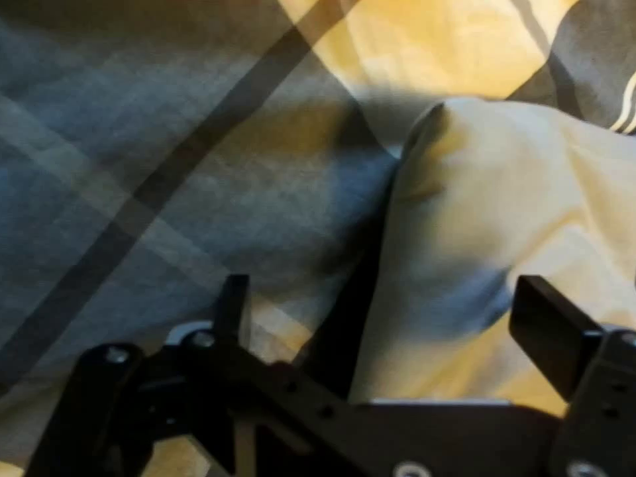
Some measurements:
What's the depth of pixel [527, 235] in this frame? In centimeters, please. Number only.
16.9
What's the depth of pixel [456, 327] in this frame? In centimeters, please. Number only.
15.9
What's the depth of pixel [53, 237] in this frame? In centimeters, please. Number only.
12.8
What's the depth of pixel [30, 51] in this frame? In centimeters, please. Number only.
11.7
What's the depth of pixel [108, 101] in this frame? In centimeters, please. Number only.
12.9
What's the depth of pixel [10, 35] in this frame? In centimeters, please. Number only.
11.4
